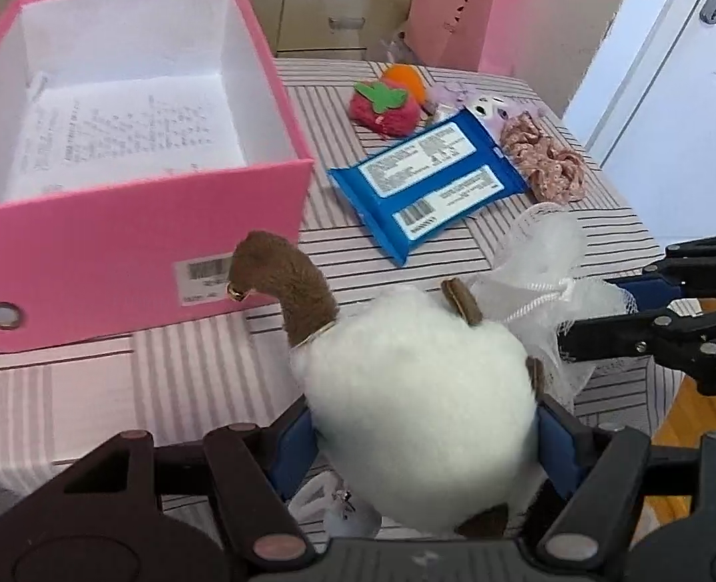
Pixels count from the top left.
* **direct distance the blue wipes pack at 426,185–the orange ball at 406,75:** 16.9 centimeters
* **the white plush cat at 416,389 depth (from camera):** 12.3 centimeters
* **the orange ball at 406,75 rearward offset from the blue wipes pack at 426,185:** 10.2 centimeters
* **lens-to-red strawberry plush at 384,105 distance:** 41.7 centimeters
* **viewer distance to the pink floral scrunchie at 546,165:** 41.5 centimeters
